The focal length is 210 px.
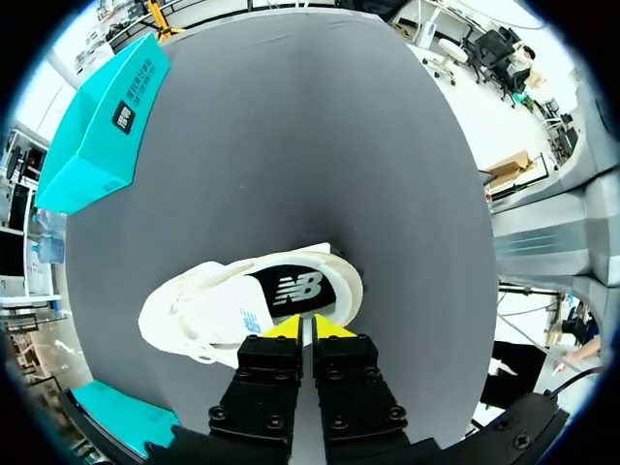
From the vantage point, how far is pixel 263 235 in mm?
259

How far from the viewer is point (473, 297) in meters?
0.265

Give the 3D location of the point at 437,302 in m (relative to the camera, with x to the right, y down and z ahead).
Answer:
(0.200, 0.101, 0.261)

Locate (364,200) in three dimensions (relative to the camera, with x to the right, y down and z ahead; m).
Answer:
(0.077, -0.051, 0.271)

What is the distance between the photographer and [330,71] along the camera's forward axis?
30.1 centimetres

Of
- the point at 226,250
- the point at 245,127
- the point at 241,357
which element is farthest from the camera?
the point at 245,127

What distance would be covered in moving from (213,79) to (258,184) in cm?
27.6

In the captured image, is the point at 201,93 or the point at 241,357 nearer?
the point at 241,357

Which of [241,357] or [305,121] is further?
[305,121]

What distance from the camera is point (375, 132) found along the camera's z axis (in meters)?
0.287

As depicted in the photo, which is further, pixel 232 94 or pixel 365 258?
pixel 232 94

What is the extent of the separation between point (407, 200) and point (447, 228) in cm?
8.6

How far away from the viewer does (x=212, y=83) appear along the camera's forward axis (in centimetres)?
28.7

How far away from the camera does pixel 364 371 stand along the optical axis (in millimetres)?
64

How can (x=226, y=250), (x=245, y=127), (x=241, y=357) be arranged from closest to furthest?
(x=241, y=357) < (x=226, y=250) < (x=245, y=127)

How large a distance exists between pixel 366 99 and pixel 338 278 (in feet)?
1.053

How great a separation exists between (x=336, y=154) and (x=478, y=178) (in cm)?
29.8

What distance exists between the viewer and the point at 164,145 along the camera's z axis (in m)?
0.267

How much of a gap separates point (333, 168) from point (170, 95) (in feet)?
1.279

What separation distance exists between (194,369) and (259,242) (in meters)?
0.227

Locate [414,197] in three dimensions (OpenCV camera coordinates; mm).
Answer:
(160, -61, 277)

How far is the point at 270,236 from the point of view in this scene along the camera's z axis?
0.849ft

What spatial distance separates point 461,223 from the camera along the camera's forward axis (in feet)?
0.911
